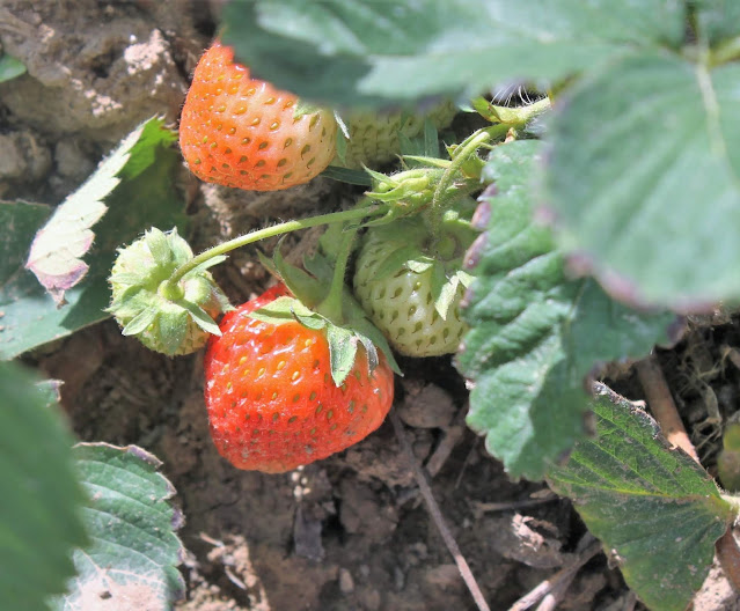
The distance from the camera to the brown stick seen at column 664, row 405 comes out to 0.240 m.
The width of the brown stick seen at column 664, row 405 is 0.005 m.
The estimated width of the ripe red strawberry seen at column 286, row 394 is 0.034 m.
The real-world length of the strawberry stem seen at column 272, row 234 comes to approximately 0.041 m.
